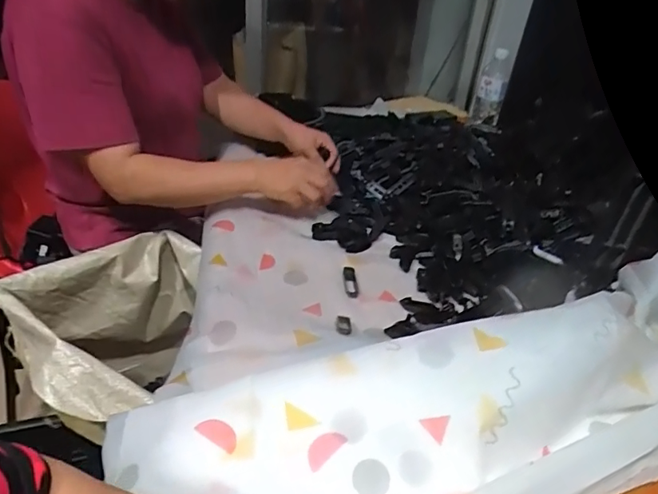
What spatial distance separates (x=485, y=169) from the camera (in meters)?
0.87

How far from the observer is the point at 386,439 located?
434 millimetres

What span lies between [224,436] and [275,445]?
0.04 meters

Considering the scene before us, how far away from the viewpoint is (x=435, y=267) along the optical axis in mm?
693

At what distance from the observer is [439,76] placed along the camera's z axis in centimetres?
192.4

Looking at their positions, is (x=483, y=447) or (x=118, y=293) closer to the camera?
(x=483, y=447)

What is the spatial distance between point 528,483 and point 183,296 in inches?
25.32

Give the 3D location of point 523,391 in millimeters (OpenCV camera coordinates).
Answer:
(171, 127, 439)

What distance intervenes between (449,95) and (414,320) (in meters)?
1.58

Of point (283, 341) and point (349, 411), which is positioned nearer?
point (349, 411)

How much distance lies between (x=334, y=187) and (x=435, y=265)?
20.9 centimetres

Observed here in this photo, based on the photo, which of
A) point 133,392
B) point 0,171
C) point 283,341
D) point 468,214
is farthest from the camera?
point 0,171

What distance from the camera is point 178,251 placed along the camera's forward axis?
805 millimetres

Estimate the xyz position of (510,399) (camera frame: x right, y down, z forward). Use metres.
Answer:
(0.159, 0.133, 0.436)

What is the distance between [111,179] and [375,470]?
1.753 feet

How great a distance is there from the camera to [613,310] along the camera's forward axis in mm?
470

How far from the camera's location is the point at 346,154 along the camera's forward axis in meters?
0.95

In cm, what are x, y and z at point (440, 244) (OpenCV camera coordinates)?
(15.9, -0.4, 71.4)

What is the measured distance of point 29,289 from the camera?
69.5 centimetres

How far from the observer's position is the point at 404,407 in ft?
1.45

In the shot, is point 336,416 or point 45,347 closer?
point 336,416

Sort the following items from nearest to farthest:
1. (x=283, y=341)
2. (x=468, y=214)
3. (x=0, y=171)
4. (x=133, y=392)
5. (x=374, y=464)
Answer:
(x=374, y=464) → (x=283, y=341) → (x=133, y=392) → (x=468, y=214) → (x=0, y=171)

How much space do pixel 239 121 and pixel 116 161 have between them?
43.5 cm
